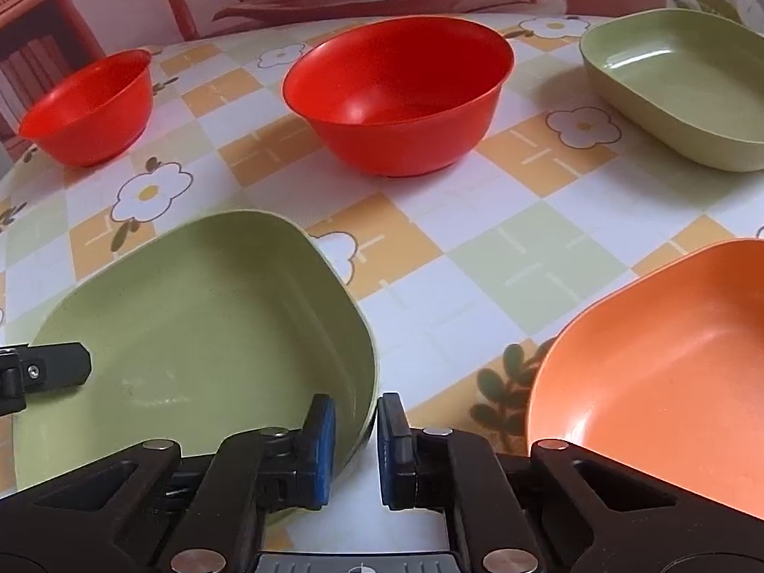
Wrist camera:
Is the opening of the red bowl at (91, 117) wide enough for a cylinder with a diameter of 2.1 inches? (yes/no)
Yes.
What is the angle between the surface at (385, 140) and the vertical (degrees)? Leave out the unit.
21
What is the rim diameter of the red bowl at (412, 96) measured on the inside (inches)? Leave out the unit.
4.3
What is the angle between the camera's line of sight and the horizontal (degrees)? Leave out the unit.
49
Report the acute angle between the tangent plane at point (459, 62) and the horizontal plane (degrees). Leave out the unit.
64
